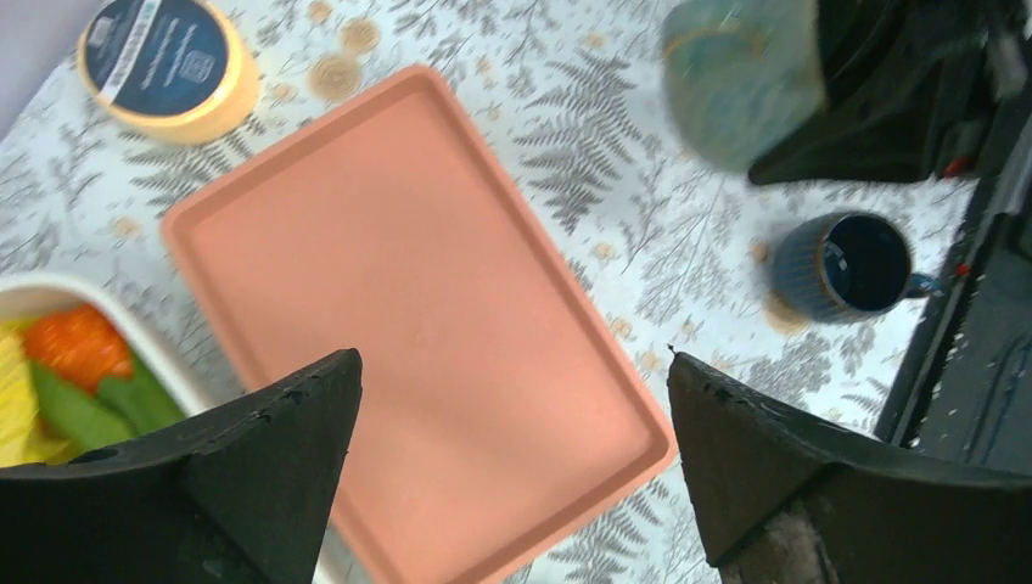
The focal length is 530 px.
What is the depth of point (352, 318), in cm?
37.9
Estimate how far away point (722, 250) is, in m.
0.430
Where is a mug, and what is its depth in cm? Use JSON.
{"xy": [843, 260], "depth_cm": 43.2}
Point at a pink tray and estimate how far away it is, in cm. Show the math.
Location: (366, 243)
Edges: (285, 140), (549, 546)
Span in the image = √((549 - 285)² + (546 - 140)²) = 484 px
True span ≈ 33.7 cm
Depth = focal length × true span / span in the image = 530 × 33.7 / 484 = 36.9 cm
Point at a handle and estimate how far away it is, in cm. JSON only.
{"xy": [926, 288], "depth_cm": 38.4}
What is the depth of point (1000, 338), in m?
0.445
